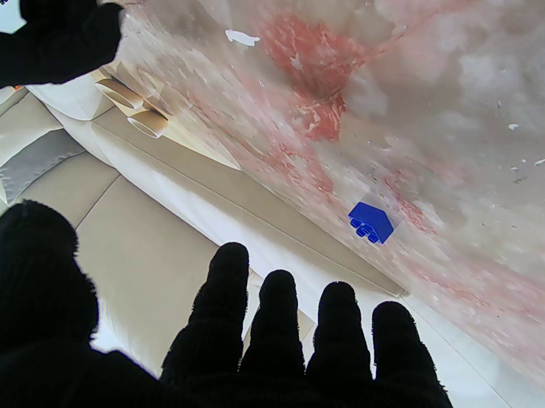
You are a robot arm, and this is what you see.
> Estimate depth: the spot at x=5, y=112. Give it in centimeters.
The depth is 79.7 cm.
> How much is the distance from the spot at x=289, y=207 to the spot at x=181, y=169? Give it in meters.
Straight line: 0.225 m.
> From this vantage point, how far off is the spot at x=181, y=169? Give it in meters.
It's about 0.588 m away.
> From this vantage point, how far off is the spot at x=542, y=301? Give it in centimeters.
I'd say 22.2 cm.
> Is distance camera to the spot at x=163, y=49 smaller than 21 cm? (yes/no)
No
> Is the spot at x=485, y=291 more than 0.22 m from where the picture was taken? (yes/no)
Yes
